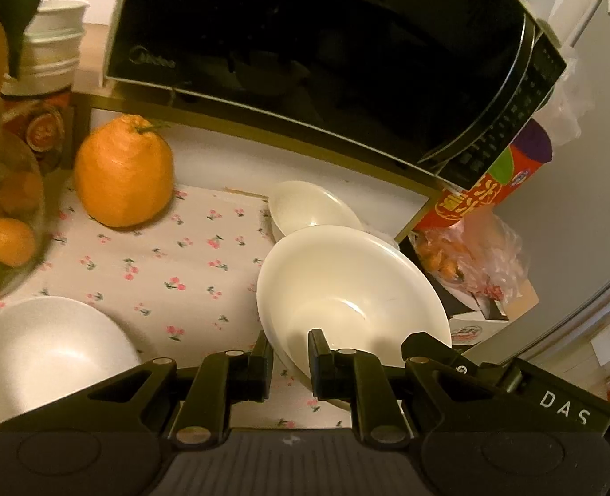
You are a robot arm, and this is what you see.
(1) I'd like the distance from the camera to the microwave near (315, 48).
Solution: Depth: 9.1 in.
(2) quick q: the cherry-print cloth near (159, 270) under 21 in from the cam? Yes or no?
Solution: Yes
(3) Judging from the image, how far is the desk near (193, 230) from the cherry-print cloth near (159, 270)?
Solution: roughly 2.4 in
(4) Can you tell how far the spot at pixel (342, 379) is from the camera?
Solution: 3.8 in.
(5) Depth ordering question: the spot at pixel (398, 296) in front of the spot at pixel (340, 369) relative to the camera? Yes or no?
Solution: No
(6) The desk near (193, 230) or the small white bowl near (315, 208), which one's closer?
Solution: The desk, by the look of it.
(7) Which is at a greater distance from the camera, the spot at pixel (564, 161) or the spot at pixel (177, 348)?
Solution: the spot at pixel (564, 161)
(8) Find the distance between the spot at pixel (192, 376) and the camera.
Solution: Looks like 3.3 in.
